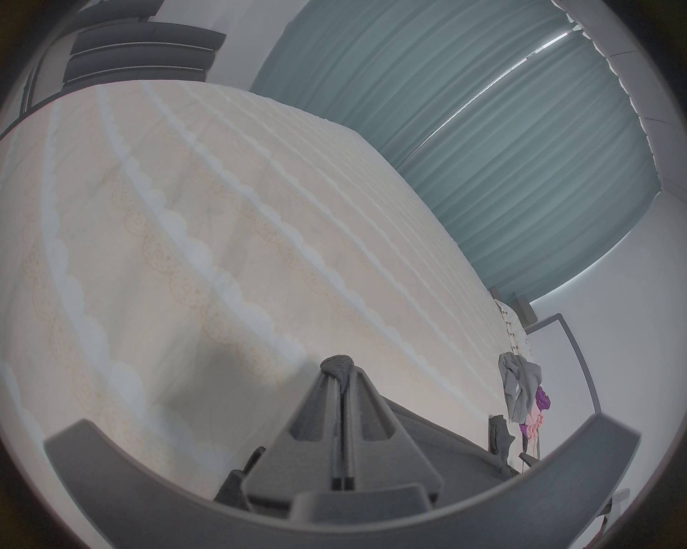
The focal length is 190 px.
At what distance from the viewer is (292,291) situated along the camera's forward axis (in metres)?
0.137

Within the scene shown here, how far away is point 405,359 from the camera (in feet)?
0.589

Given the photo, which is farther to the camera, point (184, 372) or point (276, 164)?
point (276, 164)

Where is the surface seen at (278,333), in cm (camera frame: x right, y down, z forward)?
(-4.2, 3.9, 11.4)

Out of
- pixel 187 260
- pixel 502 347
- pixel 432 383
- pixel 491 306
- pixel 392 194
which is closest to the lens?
pixel 187 260

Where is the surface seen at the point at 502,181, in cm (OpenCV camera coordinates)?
(115.3, -67.2, 99.3)

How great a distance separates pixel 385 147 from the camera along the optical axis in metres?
1.215

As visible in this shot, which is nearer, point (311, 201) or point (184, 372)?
point (184, 372)

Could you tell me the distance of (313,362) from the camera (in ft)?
0.390

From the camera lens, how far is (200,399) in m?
0.067

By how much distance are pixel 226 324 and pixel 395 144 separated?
1.541 metres

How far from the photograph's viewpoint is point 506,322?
985 mm

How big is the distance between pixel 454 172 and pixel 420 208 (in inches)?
29.96

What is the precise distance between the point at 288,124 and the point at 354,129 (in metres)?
1.235

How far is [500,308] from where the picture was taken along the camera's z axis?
43.16 inches

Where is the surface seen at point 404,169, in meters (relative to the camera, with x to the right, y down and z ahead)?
(0.463, -0.797, 1.249)

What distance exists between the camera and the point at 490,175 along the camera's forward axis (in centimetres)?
101.1

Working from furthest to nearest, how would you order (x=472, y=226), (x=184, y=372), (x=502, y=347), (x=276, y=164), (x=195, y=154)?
(x=472, y=226), (x=502, y=347), (x=276, y=164), (x=195, y=154), (x=184, y=372)

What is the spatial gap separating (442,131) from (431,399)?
1532 millimetres

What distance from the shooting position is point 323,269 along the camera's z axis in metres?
0.170

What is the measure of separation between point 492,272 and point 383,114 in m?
1.587

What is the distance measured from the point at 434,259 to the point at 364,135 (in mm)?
1302

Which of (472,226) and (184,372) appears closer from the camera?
(184,372)
